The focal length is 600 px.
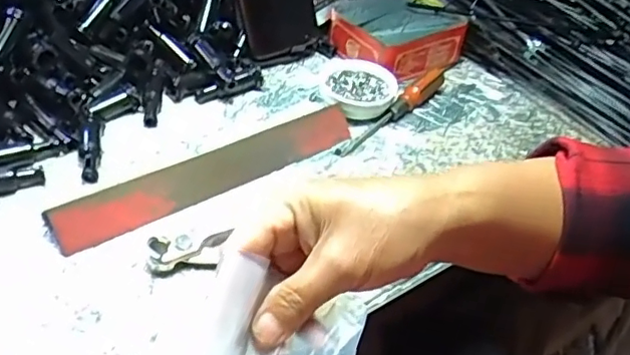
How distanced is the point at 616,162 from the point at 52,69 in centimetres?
45.2

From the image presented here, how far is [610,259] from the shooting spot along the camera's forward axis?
348 millimetres

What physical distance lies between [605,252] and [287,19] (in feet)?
1.337

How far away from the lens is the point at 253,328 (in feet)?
0.959

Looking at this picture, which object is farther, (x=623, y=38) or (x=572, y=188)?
(x=623, y=38)

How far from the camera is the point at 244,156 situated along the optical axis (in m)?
0.502

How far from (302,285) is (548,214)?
0.143m

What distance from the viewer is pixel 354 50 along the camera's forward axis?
62.6 centimetres

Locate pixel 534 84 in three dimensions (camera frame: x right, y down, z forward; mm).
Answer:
(231, -98, 635)

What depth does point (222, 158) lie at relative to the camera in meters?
0.490

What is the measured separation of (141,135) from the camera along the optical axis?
53.4 centimetres

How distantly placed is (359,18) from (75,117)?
0.958 feet

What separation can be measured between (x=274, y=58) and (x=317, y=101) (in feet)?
0.246

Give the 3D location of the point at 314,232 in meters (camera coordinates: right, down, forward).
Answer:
(0.000, 0.027, 0.294)

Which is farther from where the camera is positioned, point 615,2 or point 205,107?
point 615,2

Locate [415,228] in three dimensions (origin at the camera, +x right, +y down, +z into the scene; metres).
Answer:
(0.049, 0.025, 0.292)

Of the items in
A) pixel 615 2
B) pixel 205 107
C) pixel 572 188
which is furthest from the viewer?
pixel 615 2

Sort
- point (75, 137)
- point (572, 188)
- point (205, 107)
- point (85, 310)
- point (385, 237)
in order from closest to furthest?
1. point (385, 237)
2. point (572, 188)
3. point (85, 310)
4. point (75, 137)
5. point (205, 107)

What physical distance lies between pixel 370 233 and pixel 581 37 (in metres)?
0.456

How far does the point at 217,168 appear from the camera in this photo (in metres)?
0.488

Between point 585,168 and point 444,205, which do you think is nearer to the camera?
point 444,205

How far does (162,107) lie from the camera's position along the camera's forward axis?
563 mm

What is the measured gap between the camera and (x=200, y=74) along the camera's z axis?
58.0 cm
